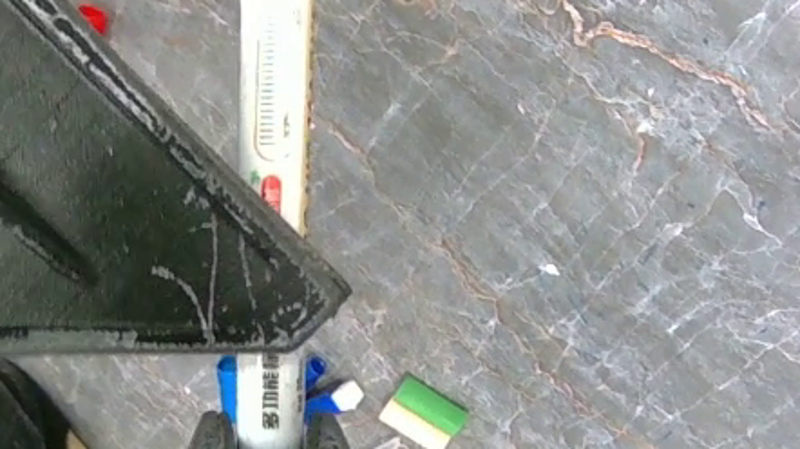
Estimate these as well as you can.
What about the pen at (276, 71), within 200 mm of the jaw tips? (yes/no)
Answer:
yes
